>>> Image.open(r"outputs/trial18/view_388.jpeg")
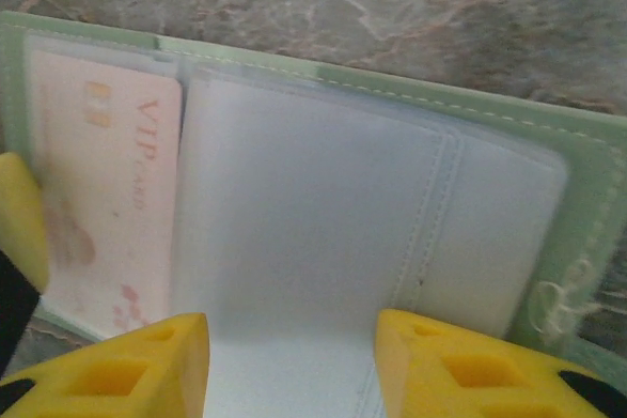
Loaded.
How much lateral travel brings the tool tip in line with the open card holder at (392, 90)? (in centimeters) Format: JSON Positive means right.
{"right_cm": 2.1}
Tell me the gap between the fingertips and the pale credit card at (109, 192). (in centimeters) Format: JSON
{"answer_cm": 6.3}
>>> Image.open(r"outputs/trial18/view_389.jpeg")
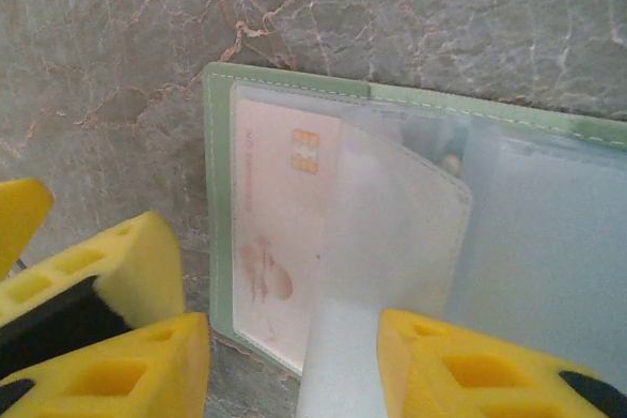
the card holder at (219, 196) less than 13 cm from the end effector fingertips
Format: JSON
{"answer": true}
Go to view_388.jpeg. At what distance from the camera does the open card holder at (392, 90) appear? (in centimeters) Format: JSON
{"answer_cm": 8.5}
